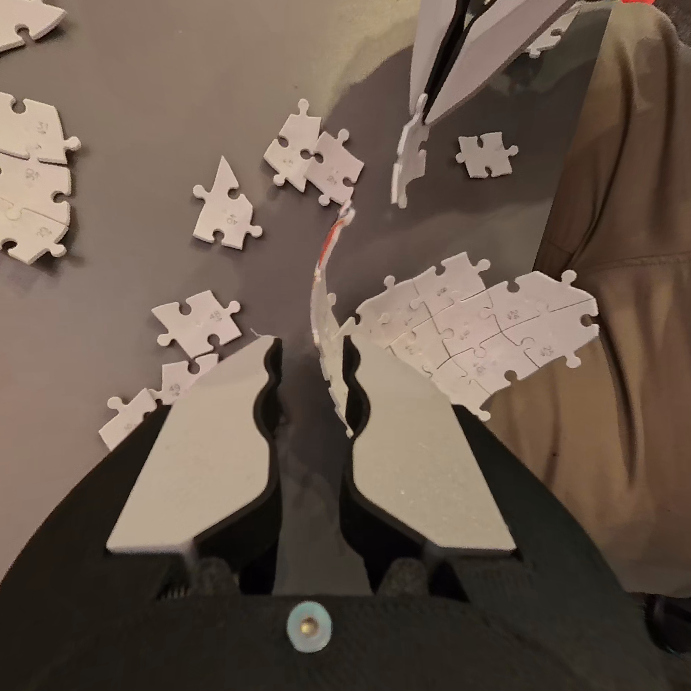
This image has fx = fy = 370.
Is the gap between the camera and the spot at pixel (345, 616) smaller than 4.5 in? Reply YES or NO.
YES
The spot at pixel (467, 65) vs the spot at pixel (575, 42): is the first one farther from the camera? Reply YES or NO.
NO
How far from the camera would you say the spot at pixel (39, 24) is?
about 6.2 in
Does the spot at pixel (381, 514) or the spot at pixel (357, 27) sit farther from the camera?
the spot at pixel (357, 27)
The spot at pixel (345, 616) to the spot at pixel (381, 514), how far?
about 0.8 in
